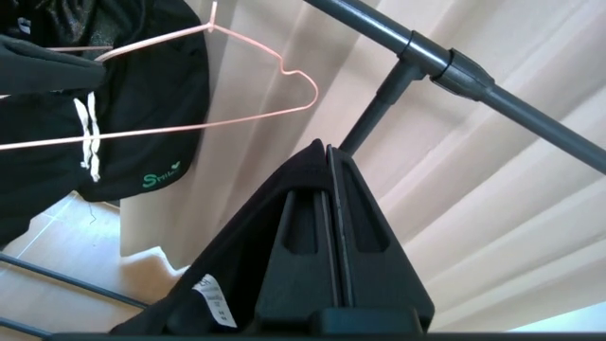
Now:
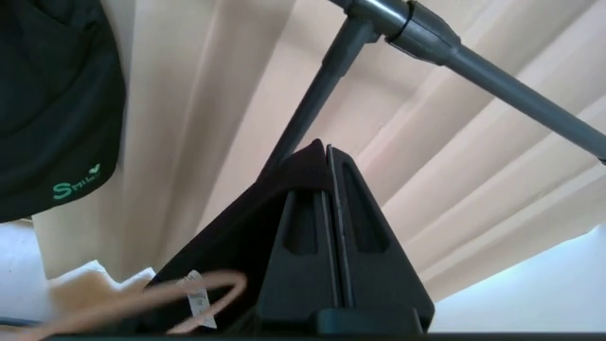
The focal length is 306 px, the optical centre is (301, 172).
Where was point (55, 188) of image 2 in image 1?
[145, 178]
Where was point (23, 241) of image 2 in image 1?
[105, 222]
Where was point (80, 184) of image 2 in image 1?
[163, 176]
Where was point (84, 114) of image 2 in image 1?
[178, 120]
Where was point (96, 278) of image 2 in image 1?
[157, 262]
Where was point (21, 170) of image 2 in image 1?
[127, 160]
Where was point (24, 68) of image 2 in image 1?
[145, 83]
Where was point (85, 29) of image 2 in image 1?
[190, 55]
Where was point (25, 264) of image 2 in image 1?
[105, 242]
